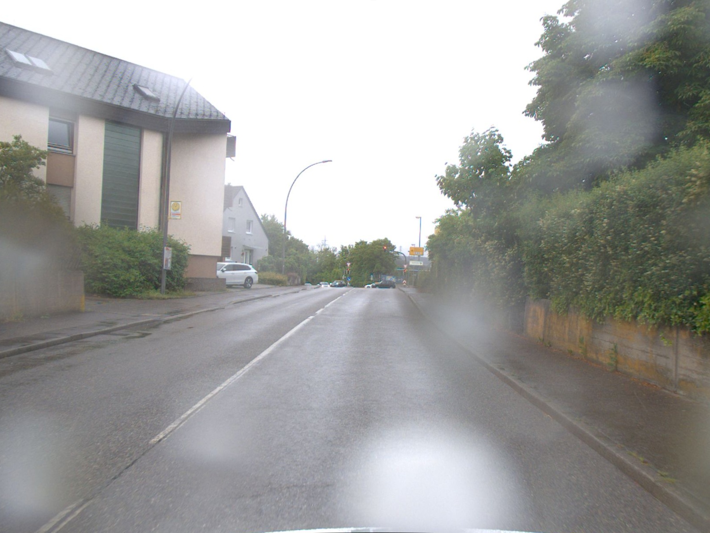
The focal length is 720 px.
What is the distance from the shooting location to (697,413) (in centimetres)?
725

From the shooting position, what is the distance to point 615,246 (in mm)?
10333

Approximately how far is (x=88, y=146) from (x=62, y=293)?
15.1 metres

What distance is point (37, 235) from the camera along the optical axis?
54.6ft

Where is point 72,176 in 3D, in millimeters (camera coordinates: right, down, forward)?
(-11992, -3647, 30661)

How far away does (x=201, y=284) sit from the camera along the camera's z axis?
3593 cm

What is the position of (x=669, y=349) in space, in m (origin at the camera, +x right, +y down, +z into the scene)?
(3.95, 1.00, 8.93)

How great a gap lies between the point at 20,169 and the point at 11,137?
3.07 metres

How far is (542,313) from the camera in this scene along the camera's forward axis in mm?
14899

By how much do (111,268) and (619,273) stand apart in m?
20.9

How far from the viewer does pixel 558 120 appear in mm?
18623

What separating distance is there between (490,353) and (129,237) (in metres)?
20.8

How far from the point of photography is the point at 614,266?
34.9 ft

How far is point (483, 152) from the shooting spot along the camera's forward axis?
18.7m

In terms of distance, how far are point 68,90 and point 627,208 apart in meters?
26.8

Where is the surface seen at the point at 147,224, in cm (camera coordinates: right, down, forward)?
(-966, -188, 3361)

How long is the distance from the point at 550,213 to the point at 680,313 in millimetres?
5750

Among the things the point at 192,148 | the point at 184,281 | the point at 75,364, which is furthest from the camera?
the point at 192,148

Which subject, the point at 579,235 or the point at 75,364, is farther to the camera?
the point at 579,235

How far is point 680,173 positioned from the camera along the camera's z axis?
814cm

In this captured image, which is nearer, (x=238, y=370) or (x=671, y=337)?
(x=671, y=337)

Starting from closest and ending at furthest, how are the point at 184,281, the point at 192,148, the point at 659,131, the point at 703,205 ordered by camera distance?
the point at 703,205 < the point at 659,131 < the point at 184,281 < the point at 192,148

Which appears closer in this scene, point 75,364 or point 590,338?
point 75,364
